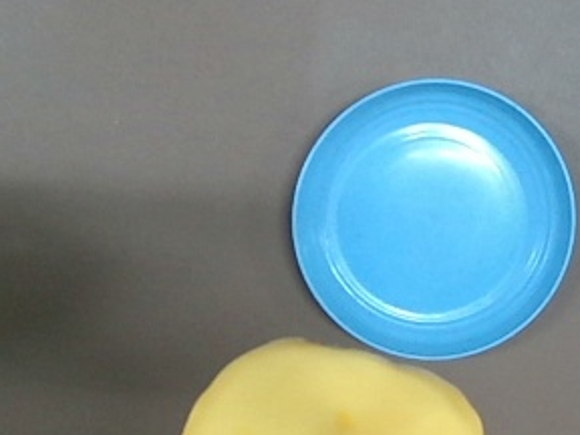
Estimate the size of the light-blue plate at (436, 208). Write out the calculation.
Real size ≈ 19.9 cm
Edges: (293, 219), (574, 219)
Size in pixels = 574 − 293 = 281 px
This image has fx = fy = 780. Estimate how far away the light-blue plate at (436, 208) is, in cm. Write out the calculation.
Depth = focal length × real size ÷ size in pixels = 780 × 19.9 ÷ 281 = 55.2 cm
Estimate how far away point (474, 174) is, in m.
0.556
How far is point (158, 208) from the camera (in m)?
0.566
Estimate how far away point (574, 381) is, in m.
0.585
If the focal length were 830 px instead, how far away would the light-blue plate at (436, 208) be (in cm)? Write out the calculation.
Depth = focal length × real size ÷ size in pixels = 830 × 19.9 ÷ 281 = 58.8 cm
